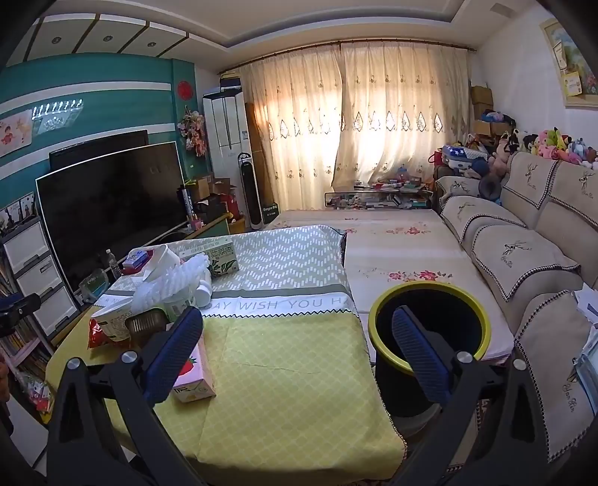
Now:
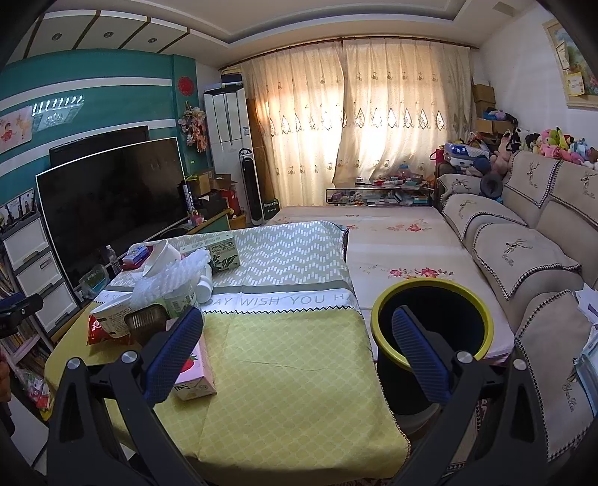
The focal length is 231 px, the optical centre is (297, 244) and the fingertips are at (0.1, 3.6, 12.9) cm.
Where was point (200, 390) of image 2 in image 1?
[199, 393]
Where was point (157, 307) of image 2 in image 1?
[157, 311]
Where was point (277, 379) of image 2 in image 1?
[276, 382]
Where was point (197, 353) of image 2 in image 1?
[197, 355]
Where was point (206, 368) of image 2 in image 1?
[206, 371]
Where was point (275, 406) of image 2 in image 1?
[274, 409]
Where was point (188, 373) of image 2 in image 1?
[188, 375]
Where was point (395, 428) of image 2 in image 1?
[391, 429]
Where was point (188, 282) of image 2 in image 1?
[187, 286]
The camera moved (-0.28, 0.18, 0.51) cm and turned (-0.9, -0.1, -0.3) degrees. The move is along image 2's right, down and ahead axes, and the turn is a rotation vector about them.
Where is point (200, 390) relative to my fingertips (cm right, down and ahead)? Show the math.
Same point in image 1: (199, 393)
Lens distortion: too large to triangulate
Estimated depth ≈ 20.2 cm
Right of the camera ≈ -10.8 cm
Down from the camera ≈ 16.3 cm
Offset = (right, down, depth) - fingertips = (-10.8, 16.3, 20.2) - (0.1, 3.6, 12.9) = (-10.9, 12.7, 7.3) cm
Between the fingers? no
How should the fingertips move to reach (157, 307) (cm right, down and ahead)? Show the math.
Same point in image 1: (157, 311)
Lens distortion: too large to triangulate
Estimated depth ≈ 27.2 cm
Right of the camera ≈ -19.6 cm
Down from the camera ≈ 8.8 cm
Offset = (right, down, depth) - fingertips = (-19.6, 8.8, 27.2) - (0.1, 3.6, 12.9) = (-19.7, 5.2, 14.3) cm
Between the fingers? no
